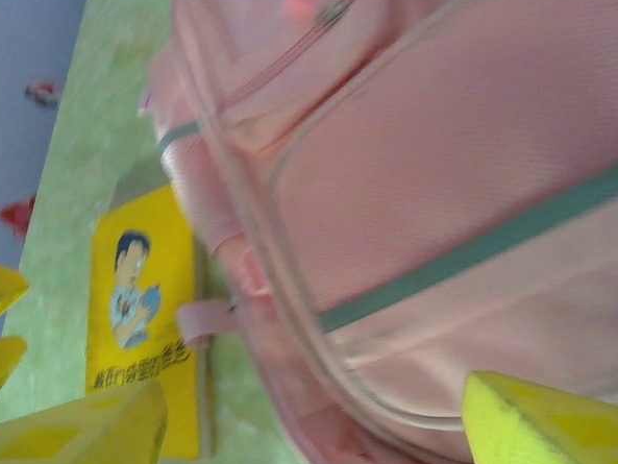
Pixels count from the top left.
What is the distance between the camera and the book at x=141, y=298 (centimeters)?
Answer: 33.3 centimeters
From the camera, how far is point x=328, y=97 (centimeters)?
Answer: 20.0 centimeters
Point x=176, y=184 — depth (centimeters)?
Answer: 27.5 centimeters
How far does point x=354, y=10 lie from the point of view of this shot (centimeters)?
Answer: 20.0 centimeters
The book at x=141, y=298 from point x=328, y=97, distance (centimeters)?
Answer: 23.4 centimeters
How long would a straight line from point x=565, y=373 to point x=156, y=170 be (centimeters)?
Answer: 34.7 centimeters
